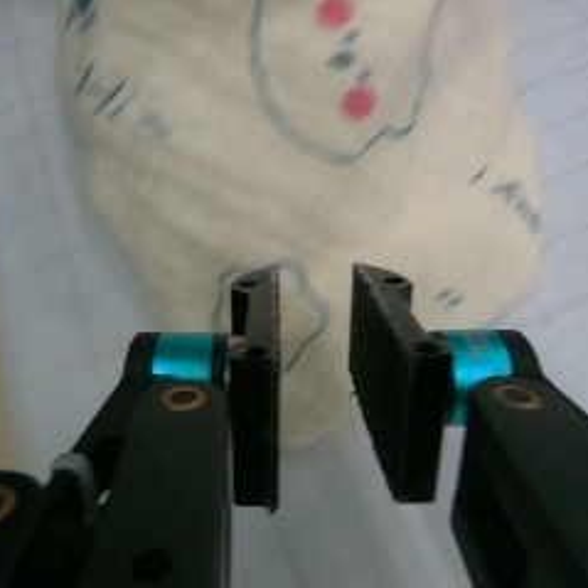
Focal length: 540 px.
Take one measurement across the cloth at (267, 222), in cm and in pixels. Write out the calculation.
Physical size ≈ 12.9 cm
Opposite edges: (107, 222), (540, 222)
Apparent size = 540 - 107 = 433 px
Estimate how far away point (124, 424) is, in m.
0.072
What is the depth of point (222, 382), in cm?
7.9
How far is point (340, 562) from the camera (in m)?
0.121
